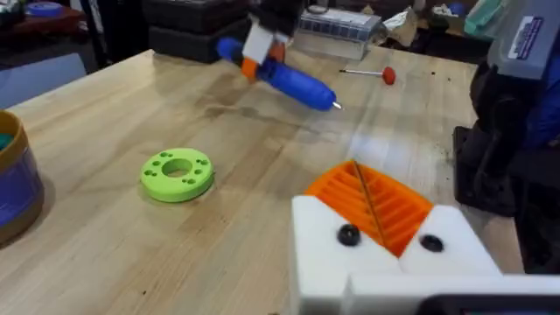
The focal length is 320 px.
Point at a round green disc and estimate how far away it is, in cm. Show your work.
Position in the image: (178, 171)
Edge pixels: (141, 175), (213, 175)
Size in pixels = 213 - 141 = 72 px
Real size: about 8.7 cm
Distance = focal length * real size / size in pixels = 320 * 8.7 / 72 = 38.7 cm
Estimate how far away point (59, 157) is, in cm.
43.7
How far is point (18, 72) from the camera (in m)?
1.276
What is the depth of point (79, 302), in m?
0.283
